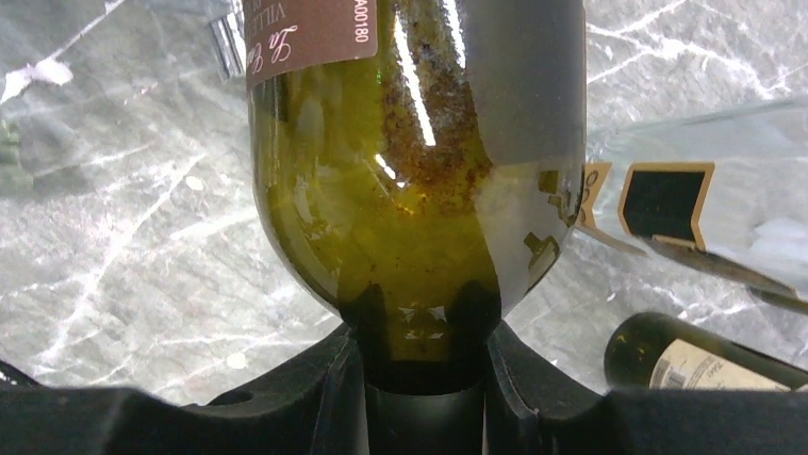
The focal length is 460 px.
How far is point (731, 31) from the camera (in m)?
0.344
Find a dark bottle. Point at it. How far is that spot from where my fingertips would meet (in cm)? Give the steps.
Where the fingertips would meet: pixel (429, 311), depth ≈ 14.9 cm
Dark bottle: pixel (417, 95), depth ≈ 8.1 cm
Ahead = object depth − fingertip depth = 8.1 − 14.9 = -6.8 cm
Right of the fingertips ≈ 0.1 cm
Down from the fingertips ≈ -4.6 cm
Straight-line distance = √(ahead² + right² + down²) = √((-6.8)² + 0.1² + (-4.6)²) = 8.2 cm
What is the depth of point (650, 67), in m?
0.328
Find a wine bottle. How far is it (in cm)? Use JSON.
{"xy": [665, 354], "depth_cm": 30.7}
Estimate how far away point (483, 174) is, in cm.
8.6
